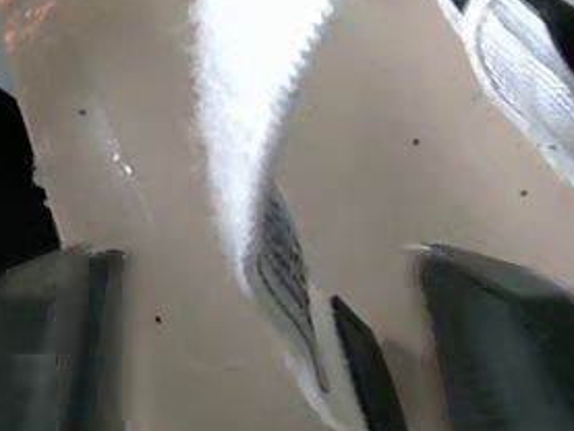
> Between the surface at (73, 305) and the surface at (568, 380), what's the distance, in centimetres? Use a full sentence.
The direct distance between the surface at (73, 305) and the surface at (568, 380) works out to 4.3 centimetres.
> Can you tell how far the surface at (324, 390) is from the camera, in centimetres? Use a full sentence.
Relative to the camera, the surface at (324, 390) sits at a depth of 12.9 centimetres.
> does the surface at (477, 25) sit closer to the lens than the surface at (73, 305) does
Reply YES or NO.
NO
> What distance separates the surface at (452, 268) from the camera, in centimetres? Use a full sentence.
From the viewpoint of this photo, the surface at (452, 268) is 8.9 centimetres away.
